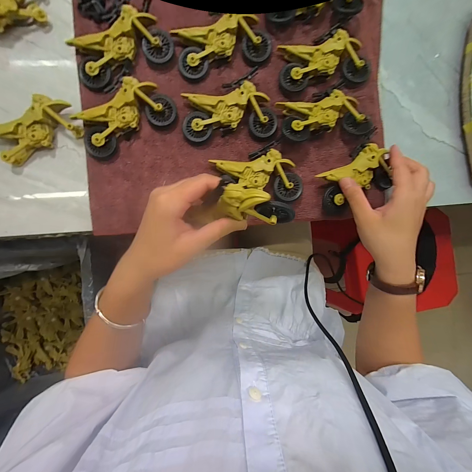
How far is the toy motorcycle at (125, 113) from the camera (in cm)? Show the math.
Opposite edges: (85, 139), (157, 87)
Real size ≈ 10.8 cm
Size in pixels = √((157 - 85)² + (139 - 87)²) = 89 px
Focal length ≈ 210 px
Depth = focal length · real size / size in pixels = 210 · 10.8 / 89 = 25.5 cm
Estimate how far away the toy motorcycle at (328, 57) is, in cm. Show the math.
Opposite edges: (279, 77), (368, 66)
Real size ≈ 11.5 cm
Size in pixels = √((368 - 279)² + (77 - 66)²) = 90 px
Depth = focal length · real size / size in pixels = 210 · 11.5 / 90 = 26.8 cm
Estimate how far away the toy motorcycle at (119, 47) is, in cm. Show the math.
Opposite edges: (82, 66), (156, 18)
Real size ≈ 10.5 cm
Size in pixels = √((156 - 82)² + (66 - 18)²) = 88 px
Depth = focal length · real size / size in pixels = 210 · 10.5 / 88 = 25.1 cm
